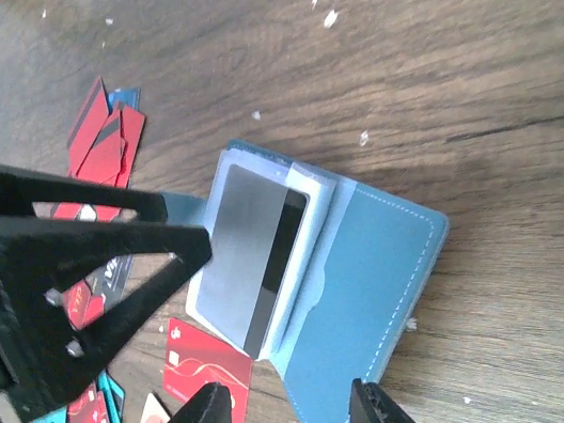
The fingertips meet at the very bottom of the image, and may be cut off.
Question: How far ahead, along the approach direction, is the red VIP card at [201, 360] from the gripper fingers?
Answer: 143 millimeters

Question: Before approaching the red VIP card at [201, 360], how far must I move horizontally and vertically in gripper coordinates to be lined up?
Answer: left by 56 millimeters; down by 104 millimeters

